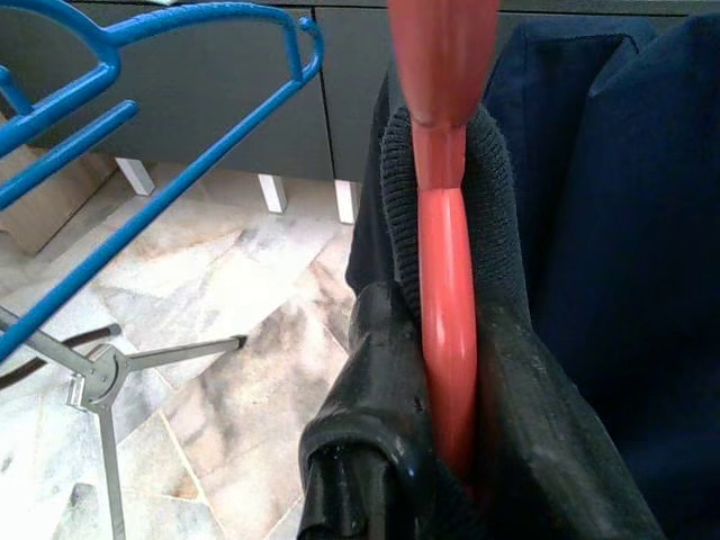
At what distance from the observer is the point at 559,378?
2.48 inches

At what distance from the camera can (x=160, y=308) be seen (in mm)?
1029

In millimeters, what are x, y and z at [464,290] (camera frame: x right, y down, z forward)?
(16, 4, 70)

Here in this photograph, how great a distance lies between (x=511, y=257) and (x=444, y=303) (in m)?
0.034

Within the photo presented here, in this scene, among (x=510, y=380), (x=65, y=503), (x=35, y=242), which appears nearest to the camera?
(x=510, y=380)

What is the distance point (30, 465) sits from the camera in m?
0.823

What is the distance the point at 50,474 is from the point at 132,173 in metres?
0.743

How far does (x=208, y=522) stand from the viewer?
28.97 inches

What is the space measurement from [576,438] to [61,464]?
3.313 feet

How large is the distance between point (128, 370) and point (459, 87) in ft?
2.250

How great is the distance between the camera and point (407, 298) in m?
0.080

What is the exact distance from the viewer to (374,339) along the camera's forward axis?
7.0 cm

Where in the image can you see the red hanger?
(448,304)

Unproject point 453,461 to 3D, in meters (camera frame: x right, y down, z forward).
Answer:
(0.014, 0.029, 0.066)

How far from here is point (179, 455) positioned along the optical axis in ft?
2.663

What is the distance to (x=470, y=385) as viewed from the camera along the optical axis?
0.067m

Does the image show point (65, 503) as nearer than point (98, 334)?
Yes

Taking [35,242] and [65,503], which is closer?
[65,503]
